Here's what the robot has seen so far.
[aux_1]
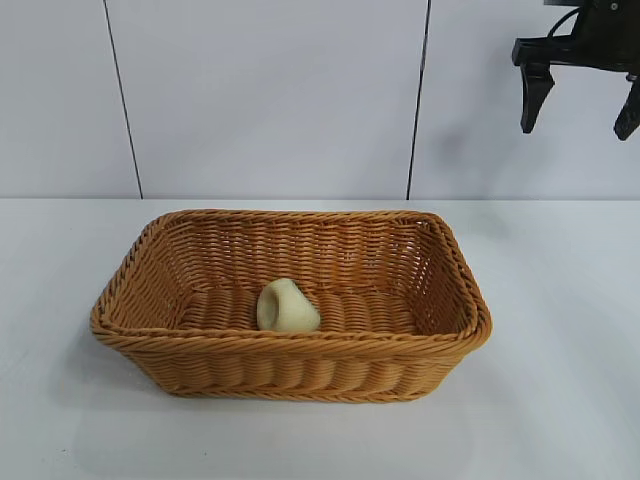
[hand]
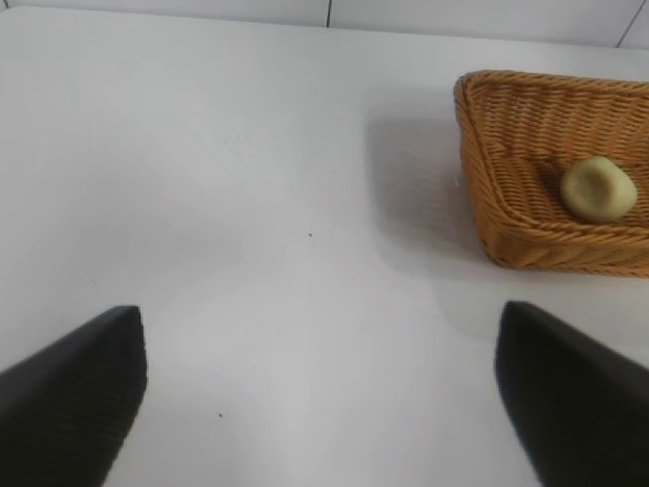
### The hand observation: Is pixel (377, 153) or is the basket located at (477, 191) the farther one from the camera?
pixel (377, 153)

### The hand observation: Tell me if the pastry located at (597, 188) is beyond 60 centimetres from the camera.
No

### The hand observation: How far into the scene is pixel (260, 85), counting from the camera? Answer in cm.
58.9

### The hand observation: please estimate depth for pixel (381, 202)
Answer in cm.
49.6

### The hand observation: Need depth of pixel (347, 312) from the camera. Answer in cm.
42.3

